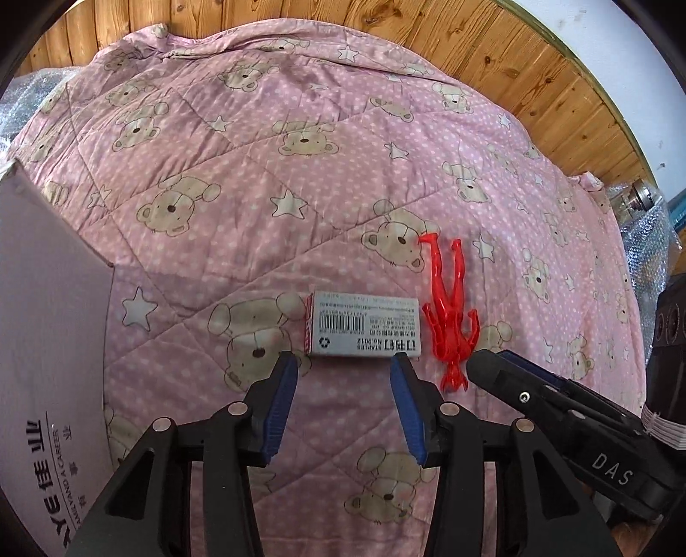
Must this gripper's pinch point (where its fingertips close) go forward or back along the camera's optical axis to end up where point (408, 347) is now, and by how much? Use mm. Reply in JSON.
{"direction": "forward", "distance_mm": 24}

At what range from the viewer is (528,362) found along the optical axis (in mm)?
139

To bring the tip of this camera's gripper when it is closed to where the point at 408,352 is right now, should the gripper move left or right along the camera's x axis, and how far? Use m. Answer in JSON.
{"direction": "right", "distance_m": 0.040}

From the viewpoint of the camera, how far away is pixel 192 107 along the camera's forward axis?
186 millimetres

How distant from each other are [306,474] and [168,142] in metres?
0.28

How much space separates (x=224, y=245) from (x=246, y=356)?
2.94 inches

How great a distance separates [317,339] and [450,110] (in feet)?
1.13

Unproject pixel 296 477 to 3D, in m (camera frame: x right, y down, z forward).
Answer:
(-0.028, 0.111, 0.126)

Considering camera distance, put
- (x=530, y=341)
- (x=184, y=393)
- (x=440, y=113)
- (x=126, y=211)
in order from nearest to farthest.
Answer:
(x=184, y=393), (x=126, y=211), (x=530, y=341), (x=440, y=113)

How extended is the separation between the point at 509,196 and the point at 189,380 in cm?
36.9

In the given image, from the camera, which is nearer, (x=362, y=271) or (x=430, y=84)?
(x=362, y=271)

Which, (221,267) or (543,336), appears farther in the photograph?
(543,336)

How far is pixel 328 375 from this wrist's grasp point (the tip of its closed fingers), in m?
0.03

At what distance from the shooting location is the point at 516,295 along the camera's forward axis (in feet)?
0.70

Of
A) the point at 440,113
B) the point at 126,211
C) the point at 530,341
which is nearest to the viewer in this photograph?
the point at 126,211

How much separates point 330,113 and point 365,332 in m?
0.22

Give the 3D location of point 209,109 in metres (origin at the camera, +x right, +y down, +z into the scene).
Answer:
(-0.135, -0.181, 0.193)

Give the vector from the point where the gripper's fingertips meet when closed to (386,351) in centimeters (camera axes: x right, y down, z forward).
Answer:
(2.5, 0.1, 2.0)

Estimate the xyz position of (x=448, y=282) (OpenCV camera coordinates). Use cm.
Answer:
(8.2, -0.6, 19.4)

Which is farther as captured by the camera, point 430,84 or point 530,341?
point 430,84

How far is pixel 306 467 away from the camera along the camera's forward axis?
0.425ft

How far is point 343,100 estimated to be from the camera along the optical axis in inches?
9.32

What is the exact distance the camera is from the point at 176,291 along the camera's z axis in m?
0.14

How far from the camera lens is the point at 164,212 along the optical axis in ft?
0.51

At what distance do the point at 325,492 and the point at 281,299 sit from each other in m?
0.13

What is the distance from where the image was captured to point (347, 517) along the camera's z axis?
122mm

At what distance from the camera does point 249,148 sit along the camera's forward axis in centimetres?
19.4
